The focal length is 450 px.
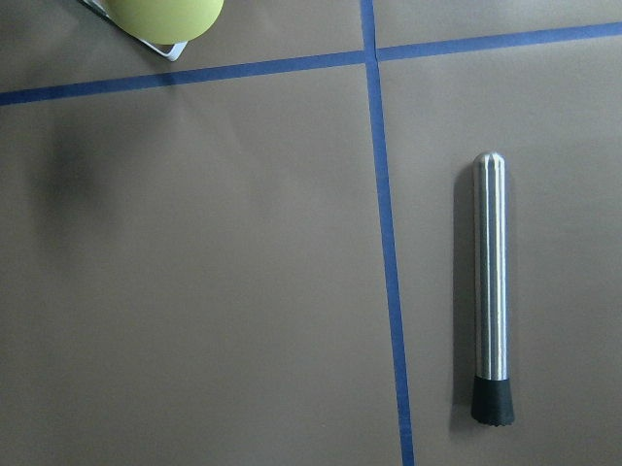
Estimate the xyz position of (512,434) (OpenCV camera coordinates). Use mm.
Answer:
(165, 164, 371)

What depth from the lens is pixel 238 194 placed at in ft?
1.174

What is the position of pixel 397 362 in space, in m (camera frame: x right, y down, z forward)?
(0.070, 0.103, 0.367)

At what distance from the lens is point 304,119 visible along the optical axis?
35.2 cm

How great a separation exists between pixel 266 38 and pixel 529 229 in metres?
0.253

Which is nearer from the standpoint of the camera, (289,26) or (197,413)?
(289,26)

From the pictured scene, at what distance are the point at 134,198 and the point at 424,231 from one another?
231 millimetres

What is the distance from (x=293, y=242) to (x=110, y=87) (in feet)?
0.612

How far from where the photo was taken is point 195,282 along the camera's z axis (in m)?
0.364

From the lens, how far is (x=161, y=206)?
0.359 metres

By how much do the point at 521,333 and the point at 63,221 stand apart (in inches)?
14.89

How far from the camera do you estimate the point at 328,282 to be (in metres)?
0.363

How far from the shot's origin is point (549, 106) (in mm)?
348

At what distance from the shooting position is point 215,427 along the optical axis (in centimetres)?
37.4

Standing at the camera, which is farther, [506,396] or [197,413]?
[197,413]

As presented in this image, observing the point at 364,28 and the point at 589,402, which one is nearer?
the point at 364,28

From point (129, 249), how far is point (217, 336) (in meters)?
0.099

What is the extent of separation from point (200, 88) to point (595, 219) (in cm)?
32.6

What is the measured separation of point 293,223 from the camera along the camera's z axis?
1.178 ft

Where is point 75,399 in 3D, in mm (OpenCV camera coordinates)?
(-196, 136, 374)

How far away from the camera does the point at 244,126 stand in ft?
1.159
